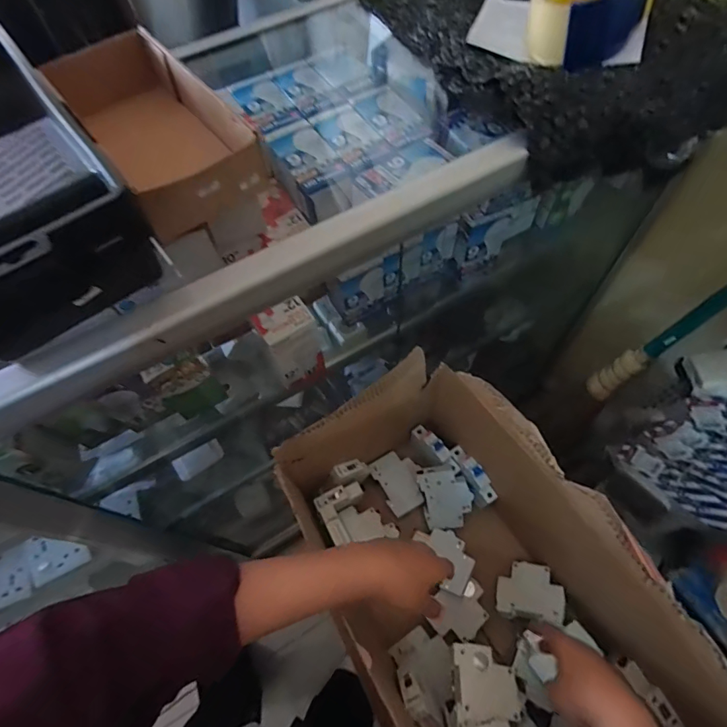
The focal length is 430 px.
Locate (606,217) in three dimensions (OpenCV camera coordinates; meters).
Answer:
(0.422, -0.253, 0.755)

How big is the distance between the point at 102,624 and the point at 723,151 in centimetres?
98.7

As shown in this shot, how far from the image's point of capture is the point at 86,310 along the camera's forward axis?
0.333 metres

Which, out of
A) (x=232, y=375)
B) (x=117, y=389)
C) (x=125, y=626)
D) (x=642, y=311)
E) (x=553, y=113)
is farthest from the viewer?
(x=642, y=311)

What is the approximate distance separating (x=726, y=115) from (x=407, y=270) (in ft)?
1.212

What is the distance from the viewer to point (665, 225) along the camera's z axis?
31.84 inches

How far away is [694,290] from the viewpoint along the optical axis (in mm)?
822

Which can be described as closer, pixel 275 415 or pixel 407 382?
pixel 407 382

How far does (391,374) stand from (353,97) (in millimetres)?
376

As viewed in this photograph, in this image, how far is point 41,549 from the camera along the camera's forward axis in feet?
2.275

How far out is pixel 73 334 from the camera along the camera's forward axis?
1.126 feet

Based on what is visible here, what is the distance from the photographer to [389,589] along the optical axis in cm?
35.6

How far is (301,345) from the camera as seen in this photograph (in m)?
0.510

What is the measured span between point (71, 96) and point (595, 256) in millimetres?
832

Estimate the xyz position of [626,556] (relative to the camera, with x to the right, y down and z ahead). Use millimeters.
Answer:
(234, 172, 386)

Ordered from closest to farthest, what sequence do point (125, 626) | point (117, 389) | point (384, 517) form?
point (125, 626) → point (117, 389) → point (384, 517)

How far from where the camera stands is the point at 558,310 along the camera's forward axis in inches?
38.02

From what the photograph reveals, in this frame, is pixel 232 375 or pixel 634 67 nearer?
pixel 634 67

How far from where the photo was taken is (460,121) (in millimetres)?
547

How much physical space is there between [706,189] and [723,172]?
0.032 meters

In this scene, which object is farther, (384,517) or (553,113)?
(384,517)

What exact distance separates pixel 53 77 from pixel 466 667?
70.7cm

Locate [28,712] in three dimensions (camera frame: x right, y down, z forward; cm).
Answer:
(-17.5, 18.3, 22.8)
